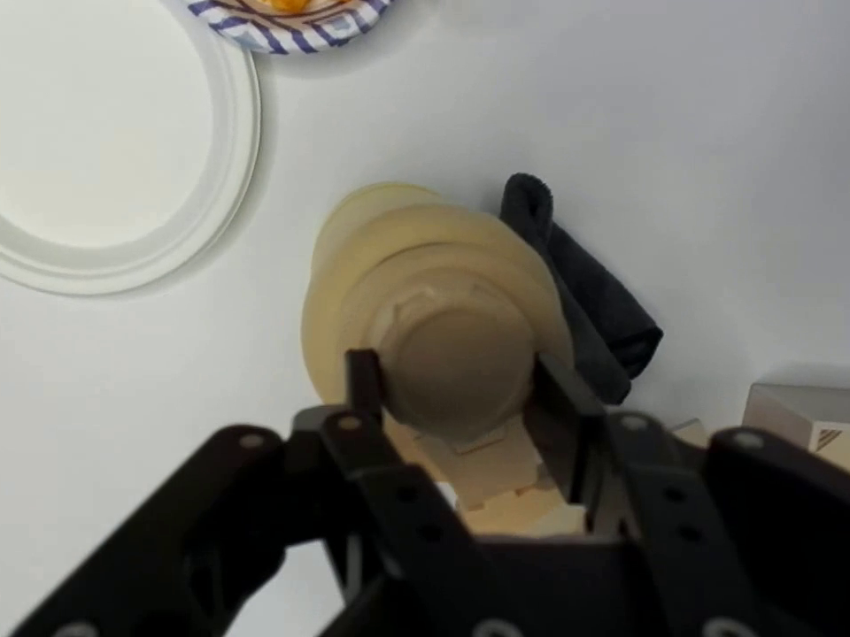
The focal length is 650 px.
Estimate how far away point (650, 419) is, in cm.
12.8
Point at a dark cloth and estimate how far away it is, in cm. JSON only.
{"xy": [615, 333], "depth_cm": 39.8}
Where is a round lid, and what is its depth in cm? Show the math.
Location: (451, 328)
Endpoints: (406, 283), (497, 425)
Span in the image = sqrt((497 - 406)**2 + (425 - 283)**2) = 169 px
Actual span ~ 4.1 cm
Depth = focal length * actual span / span in the image = 650 * 4.1 / 169 = 15.8 cm
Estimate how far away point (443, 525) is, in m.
0.090
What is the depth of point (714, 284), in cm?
40.6
